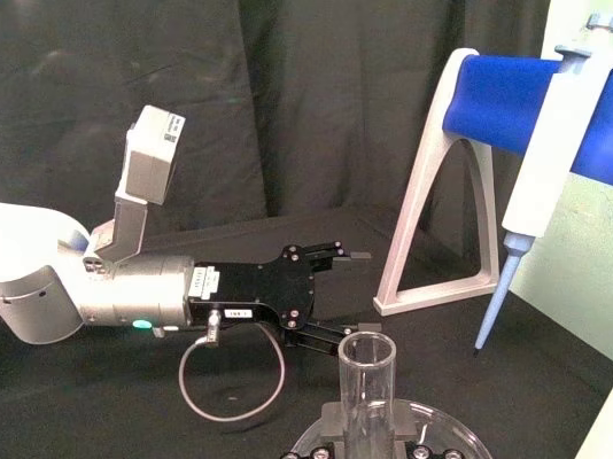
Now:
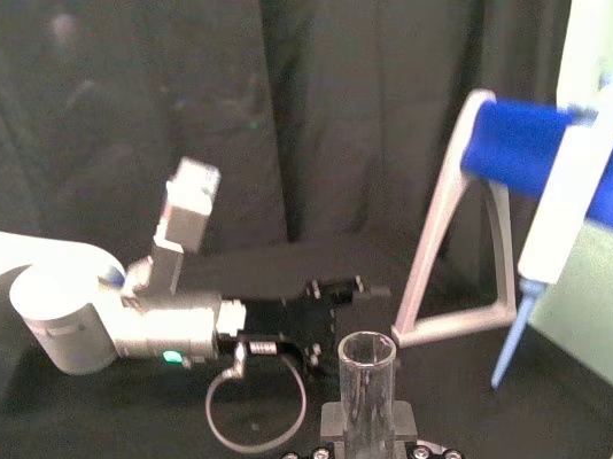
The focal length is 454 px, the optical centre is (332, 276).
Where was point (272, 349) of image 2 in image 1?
[248, 315]
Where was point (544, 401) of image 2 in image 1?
[528, 366]
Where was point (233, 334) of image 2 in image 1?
[206, 298]
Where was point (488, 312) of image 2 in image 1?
[471, 280]
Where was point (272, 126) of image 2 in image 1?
[248, 94]
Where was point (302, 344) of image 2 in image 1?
[279, 310]
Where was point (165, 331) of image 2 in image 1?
[133, 296]
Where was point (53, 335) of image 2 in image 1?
[10, 301]
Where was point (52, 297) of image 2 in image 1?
[7, 260]
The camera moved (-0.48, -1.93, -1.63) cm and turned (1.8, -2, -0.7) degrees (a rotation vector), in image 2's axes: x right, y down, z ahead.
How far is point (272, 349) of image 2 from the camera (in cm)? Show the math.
Same point in image 1: (248, 315)
Lens distortion: small
Corrected for the turn = (248, 315) rotated by (-1.8, 2, 0.7) degrees = (263, 328)
Parallax in y = 328 - 349 = -21 px
Pixels from centre = 328 - 276 = 52 px
Depth = (focal length * move down - pixels from centre * move ahead) / parallax = (454 * (-1.93) - 52 * (-1.63)) / (-21) = (-876.22 - (-84.76)) / (-21) = -791.46 / (-21) = 37.7 cm
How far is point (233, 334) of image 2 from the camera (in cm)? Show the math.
Same point in image 1: (206, 298)
Lens distortion: small
Corrected for the turn = (206, 298) rotated by (-1.8, 2, 0.7) degrees = (222, 311)
Parallax in y = 311 - 334 = -23 px
Pixels from centre = 311 - 276 = 35 px
Depth = (focal length * move down - pixels from centre * move ahead) / parallax = (454 * (-1.93) - 35 * (-1.63)) / (-23) = (-876.22 - (-57.05)) / (-23) = -819.17 / (-23) = 35.6 cm
